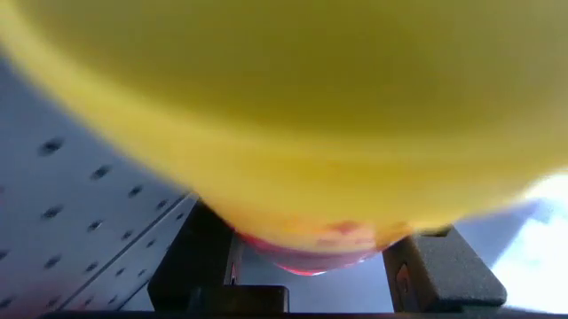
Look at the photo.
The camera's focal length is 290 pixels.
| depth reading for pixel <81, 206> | 12.3 cm |
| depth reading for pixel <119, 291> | 18.9 cm |
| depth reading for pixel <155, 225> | 17.3 cm |
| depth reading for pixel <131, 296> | 20.4 cm |
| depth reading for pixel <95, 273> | 15.9 cm |
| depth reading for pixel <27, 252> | 11.7 cm |
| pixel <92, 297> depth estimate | 17.1 cm |
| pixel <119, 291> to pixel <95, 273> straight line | 3.8 cm |
